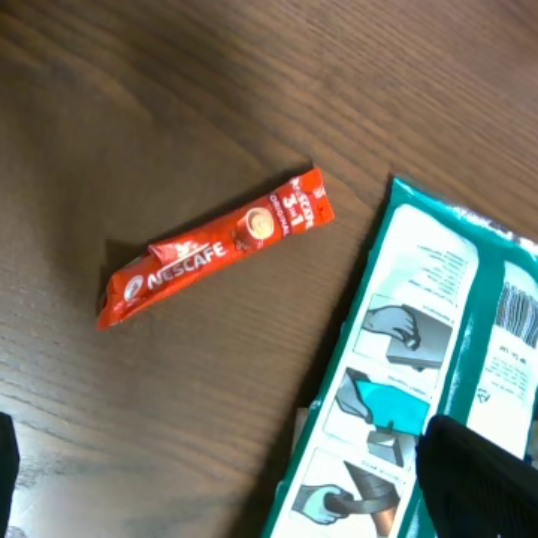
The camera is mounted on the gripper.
Say whether the arm needs to shift left or right to align with the red Nestle snack packet.
left
What distance separates the red Nestle snack packet from the camera in cm? A rough figure will do.
26
